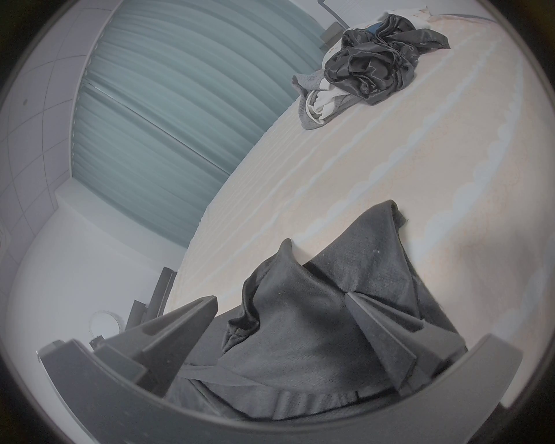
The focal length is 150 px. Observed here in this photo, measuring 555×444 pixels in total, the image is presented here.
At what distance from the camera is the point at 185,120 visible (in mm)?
1137

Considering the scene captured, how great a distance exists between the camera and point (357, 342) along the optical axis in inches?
2.59

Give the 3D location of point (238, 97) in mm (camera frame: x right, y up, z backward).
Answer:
(-340, 1115, -1071)

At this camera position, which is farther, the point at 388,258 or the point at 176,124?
the point at 176,124

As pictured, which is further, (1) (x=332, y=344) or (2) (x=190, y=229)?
(2) (x=190, y=229)

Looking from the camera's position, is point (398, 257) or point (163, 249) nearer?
point (398, 257)

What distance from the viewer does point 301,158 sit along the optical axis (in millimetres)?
275

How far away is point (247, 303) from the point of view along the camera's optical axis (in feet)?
0.492

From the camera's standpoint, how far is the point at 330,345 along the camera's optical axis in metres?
0.075

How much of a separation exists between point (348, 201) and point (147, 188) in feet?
7.369

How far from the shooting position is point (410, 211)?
86 mm

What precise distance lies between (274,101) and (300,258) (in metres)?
1.488

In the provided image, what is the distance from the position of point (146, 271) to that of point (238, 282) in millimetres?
2506

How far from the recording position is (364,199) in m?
0.125

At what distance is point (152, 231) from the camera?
2035 millimetres

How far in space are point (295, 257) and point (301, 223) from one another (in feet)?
0.142

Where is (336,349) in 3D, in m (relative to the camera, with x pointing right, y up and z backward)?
(0.036, -0.077, -0.070)

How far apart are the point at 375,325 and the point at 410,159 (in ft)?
0.444

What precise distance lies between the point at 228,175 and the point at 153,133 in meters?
0.974

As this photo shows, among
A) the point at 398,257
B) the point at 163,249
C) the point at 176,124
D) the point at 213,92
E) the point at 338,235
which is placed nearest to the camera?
the point at 398,257

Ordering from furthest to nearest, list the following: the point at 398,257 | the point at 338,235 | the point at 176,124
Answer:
the point at 176,124, the point at 338,235, the point at 398,257

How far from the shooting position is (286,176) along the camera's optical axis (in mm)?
289

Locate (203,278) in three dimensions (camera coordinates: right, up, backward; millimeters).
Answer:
(-209, -159, -384)
